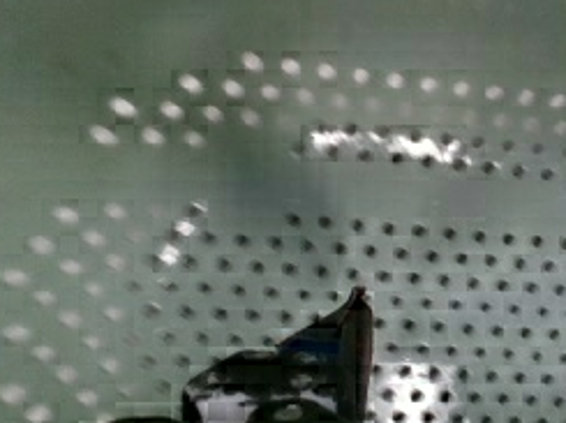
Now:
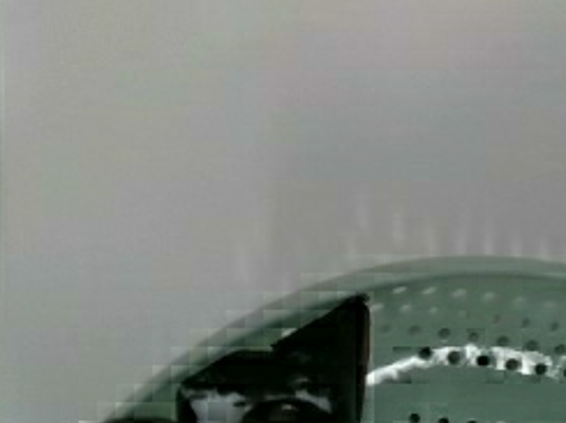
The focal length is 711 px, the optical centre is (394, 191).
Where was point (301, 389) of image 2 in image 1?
on the gripper
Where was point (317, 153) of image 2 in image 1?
out of view
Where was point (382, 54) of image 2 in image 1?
out of view
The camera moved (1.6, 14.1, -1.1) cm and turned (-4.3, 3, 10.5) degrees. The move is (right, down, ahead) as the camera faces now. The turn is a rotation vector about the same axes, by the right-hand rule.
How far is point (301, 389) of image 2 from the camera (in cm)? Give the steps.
In image 1: it moves with the camera, so can't triangulate
Estimated depth ≈ 11.2 cm
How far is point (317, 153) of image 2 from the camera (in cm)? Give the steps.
In image 1: out of view, so can't triangulate
Estimated depth ≈ 18.7 cm
